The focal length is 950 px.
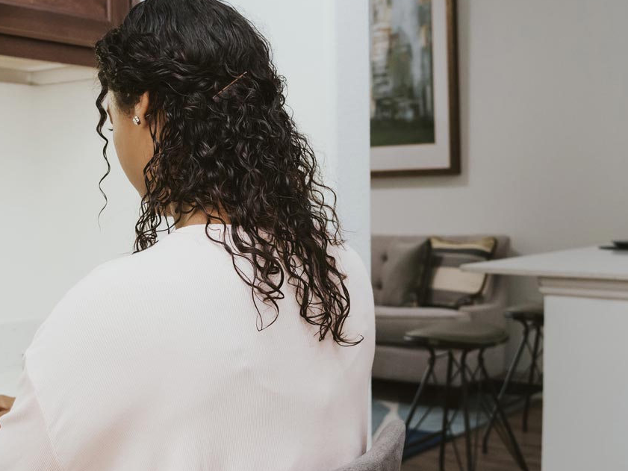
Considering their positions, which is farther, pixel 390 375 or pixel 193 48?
pixel 390 375

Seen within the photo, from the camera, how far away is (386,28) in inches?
243

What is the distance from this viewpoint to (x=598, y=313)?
9.90 ft

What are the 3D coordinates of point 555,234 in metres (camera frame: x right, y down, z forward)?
(1.44, -0.01, 5.68)

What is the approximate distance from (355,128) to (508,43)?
4.46 metres

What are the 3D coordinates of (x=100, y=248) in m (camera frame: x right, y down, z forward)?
(-0.43, 0.03, 1.90)

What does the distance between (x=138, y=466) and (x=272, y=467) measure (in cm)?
14

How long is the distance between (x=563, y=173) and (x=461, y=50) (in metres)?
1.03

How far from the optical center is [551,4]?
564cm

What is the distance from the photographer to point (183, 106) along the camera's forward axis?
1.04m

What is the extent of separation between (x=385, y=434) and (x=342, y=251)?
0.23 metres

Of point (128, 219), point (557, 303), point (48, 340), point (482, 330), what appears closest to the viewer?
point (48, 340)

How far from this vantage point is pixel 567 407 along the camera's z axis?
3.08 m

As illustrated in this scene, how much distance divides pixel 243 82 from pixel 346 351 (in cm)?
33

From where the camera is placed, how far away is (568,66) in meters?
5.59

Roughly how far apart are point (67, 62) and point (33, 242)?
49 centimetres

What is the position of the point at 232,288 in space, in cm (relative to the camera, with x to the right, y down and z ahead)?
(-8, 5, 96)

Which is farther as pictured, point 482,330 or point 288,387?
point 482,330

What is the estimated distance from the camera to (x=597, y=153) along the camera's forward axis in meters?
5.51

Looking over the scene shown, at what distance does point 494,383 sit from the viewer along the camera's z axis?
5.39m

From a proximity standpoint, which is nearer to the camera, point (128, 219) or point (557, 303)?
point (128, 219)

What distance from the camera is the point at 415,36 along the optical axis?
605 centimetres

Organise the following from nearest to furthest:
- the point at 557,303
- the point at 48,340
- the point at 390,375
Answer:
the point at 48,340
the point at 557,303
the point at 390,375
